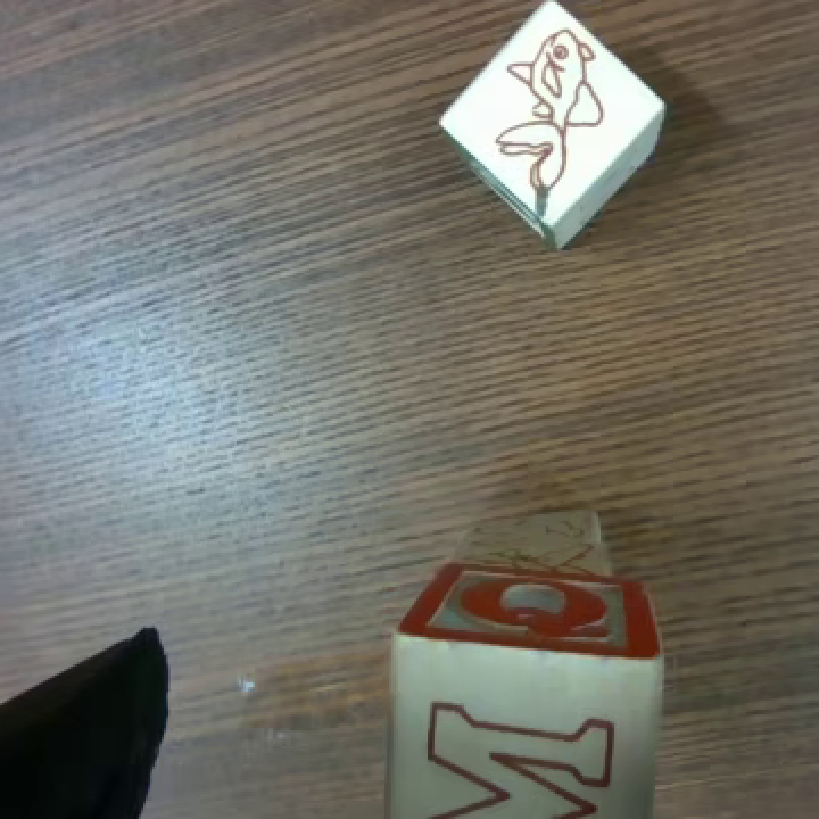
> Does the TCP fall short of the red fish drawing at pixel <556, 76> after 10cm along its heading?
no
